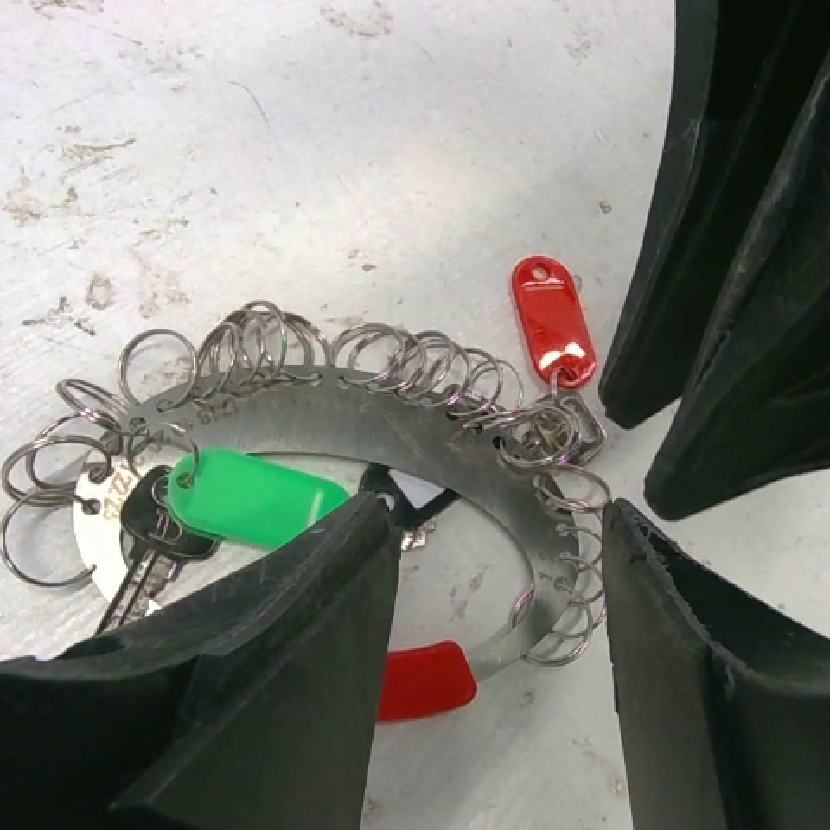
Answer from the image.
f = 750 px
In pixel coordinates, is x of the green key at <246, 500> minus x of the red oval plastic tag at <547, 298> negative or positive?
Negative

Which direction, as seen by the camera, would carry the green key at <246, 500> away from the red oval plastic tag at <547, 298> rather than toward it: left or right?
Left

